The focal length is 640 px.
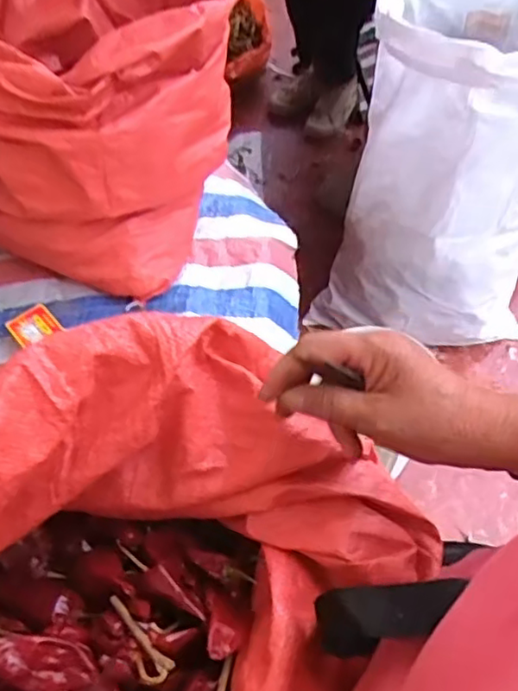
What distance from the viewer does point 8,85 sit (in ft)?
2.611

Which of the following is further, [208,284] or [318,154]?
[318,154]

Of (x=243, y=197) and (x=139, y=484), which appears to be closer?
(x=139, y=484)

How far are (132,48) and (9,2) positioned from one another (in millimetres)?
366

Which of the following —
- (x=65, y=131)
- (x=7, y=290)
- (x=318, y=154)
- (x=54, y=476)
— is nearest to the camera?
(x=54, y=476)

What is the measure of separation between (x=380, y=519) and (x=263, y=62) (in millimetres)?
1827

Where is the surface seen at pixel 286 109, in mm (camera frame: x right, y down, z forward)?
(73, -666, 1951)

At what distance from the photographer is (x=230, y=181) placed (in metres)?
1.152

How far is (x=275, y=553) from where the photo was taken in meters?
0.424

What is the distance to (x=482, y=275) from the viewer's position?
4.166ft

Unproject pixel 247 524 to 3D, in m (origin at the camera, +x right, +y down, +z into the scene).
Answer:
(-0.008, 0.127, 0.436)

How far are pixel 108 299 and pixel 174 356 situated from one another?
23.24 inches

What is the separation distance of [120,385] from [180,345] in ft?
0.161

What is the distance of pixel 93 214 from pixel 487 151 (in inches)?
24.41

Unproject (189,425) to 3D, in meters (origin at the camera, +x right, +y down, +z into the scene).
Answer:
(-0.048, 0.055, 0.430)

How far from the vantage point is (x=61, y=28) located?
3.472ft

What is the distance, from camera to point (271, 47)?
2.056 meters

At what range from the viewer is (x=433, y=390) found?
1.154 feet

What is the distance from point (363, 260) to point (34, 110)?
707 millimetres

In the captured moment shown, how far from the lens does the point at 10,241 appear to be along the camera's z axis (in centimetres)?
96.2

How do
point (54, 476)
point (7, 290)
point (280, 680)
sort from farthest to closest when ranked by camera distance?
point (7, 290) > point (54, 476) > point (280, 680)

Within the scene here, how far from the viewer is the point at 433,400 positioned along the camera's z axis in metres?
0.351

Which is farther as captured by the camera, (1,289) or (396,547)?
(1,289)
